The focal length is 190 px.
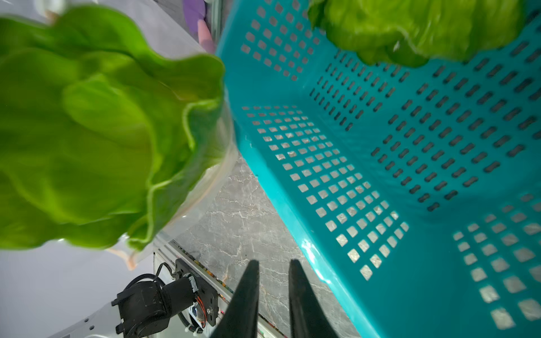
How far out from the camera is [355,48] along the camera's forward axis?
17.1 centimetres

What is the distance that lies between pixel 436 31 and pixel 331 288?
152 mm

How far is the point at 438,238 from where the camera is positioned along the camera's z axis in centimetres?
14.9

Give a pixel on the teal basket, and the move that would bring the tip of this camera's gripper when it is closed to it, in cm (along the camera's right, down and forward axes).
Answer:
(380, 146), offset (10.6, -6.7, 9.0)

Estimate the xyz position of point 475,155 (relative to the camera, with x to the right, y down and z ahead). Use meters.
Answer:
(0.154, -0.006, 0.143)

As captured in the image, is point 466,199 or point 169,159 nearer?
point 169,159

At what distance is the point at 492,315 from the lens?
10.4 cm

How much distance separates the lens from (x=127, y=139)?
99 mm

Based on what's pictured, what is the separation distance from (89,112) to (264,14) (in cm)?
15.6

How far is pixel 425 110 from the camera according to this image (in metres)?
0.162

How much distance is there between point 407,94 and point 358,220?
115mm

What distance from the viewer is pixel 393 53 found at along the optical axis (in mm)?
162

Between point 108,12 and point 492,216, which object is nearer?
point 108,12

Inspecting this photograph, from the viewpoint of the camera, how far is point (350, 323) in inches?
8.29

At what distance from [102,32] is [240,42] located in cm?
12.3

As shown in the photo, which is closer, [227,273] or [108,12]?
[108,12]

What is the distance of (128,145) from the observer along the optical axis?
0.332ft

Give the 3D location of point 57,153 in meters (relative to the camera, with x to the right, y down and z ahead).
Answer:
(-0.102, -0.005, 0.090)
